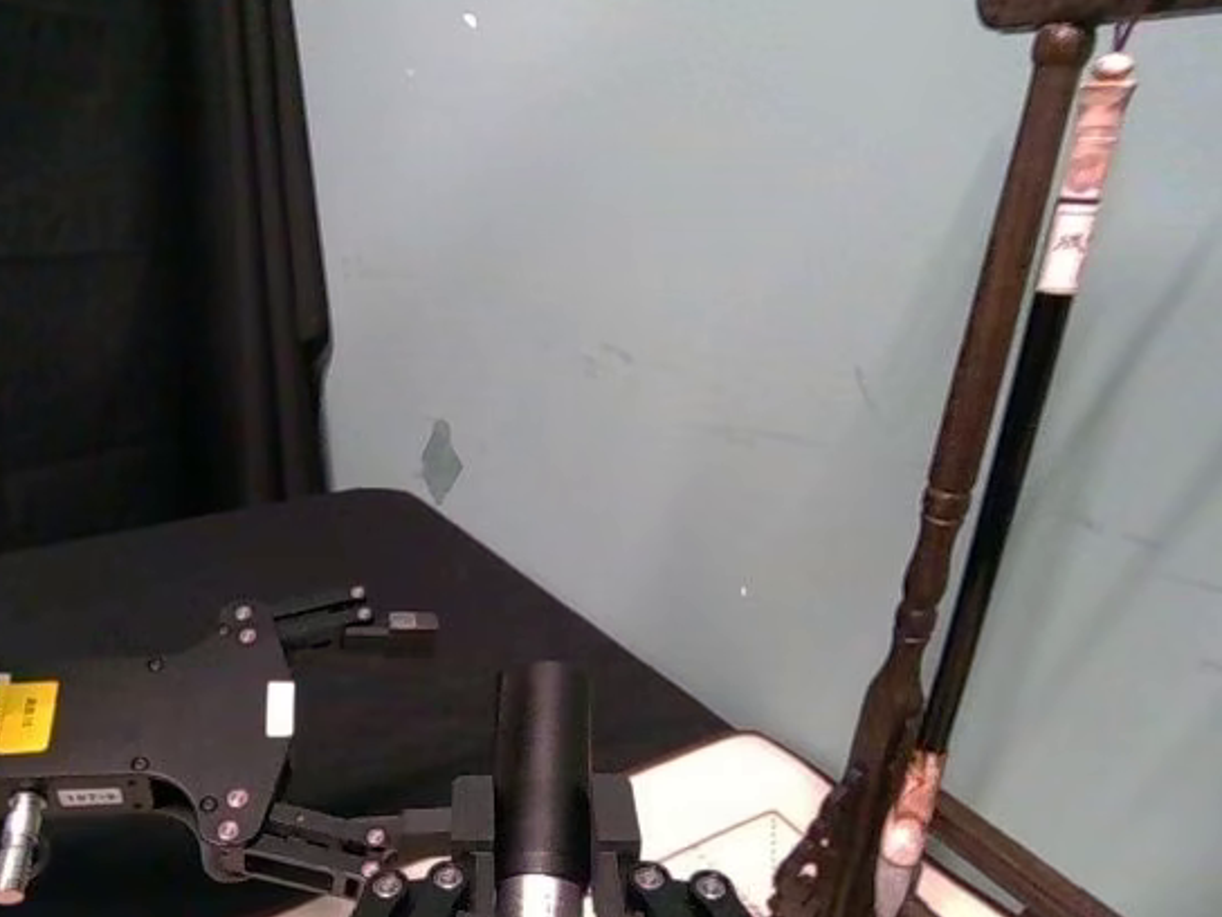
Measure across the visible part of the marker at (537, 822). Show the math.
Physical size ≈ 1.7 cm
Edges: (496, 821), (590, 824)
Size in pixels = √((590 − 496)² + (824 − 821)²) = 94 px
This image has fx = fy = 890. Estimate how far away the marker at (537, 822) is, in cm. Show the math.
Depth = focal length × physical size ÷ size in pixels = 890 × 1.7 ÷ 94 = 16.1 cm
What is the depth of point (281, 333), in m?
0.874
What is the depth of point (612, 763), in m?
0.457
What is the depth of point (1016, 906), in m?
0.390
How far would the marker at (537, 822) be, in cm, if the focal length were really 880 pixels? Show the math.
Depth = focal length × physical size ÷ size in pixels = 880 × 1.7 ÷ 94 = 15.9 cm
